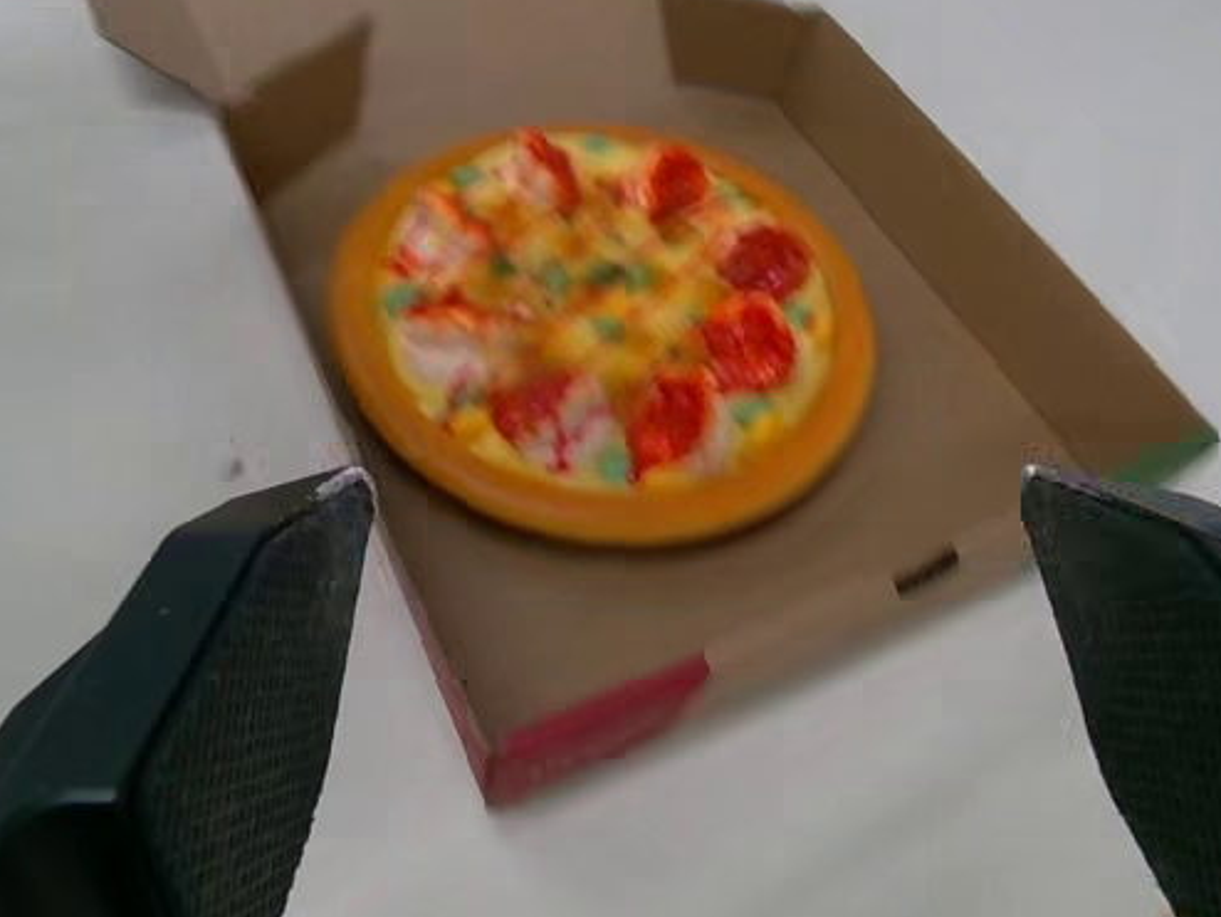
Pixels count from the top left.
Q: Does a 4 inches opening suffice to grasp the pizza seen at (594, 315) across its width?
A: no
